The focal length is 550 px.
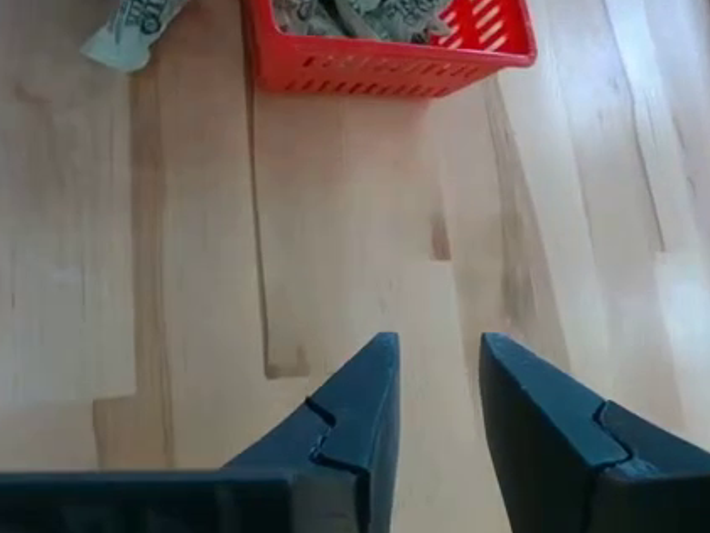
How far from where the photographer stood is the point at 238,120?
22.3 cm

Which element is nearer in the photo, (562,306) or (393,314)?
(393,314)

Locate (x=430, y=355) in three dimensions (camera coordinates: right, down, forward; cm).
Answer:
(3.2, 3.7, 23.0)

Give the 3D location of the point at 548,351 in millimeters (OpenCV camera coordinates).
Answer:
(92, 40, 253)

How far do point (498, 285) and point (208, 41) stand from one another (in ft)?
0.53

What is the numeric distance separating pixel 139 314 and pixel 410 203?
0.389ft

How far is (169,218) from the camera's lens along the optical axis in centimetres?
20.5

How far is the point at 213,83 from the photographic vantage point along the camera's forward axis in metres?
0.22

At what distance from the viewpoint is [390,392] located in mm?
80

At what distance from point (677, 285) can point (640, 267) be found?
30 millimetres

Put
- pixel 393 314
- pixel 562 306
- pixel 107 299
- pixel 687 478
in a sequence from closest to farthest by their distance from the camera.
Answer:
pixel 687 478, pixel 107 299, pixel 393 314, pixel 562 306

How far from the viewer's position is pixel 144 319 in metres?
0.19

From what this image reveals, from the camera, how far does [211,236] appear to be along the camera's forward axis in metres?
0.21

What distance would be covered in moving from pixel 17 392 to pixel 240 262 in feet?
0.26

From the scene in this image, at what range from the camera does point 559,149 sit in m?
0.28

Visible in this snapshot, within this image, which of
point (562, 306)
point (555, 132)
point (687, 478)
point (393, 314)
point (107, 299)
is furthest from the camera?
point (555, 132)

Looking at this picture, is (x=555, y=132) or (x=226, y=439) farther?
(x=555, y=132)

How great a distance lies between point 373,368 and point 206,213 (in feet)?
0.46

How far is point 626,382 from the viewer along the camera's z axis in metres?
0.27

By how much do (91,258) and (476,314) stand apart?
153 mm

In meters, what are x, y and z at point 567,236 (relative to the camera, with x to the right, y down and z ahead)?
(0.109, -0.015, 0.273)

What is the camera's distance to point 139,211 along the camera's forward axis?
0.662 ft
